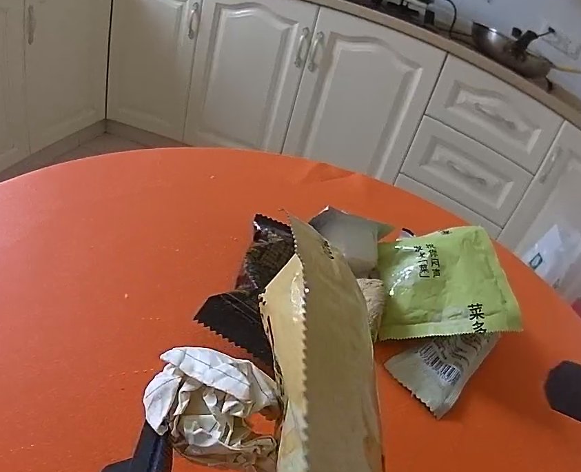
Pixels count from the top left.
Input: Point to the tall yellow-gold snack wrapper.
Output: (326, 427)
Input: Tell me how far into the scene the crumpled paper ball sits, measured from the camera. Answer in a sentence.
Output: It's 3.8 inches away.
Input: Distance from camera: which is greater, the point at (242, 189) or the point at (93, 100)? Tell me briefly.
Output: The point at (93, 100), I'd say.
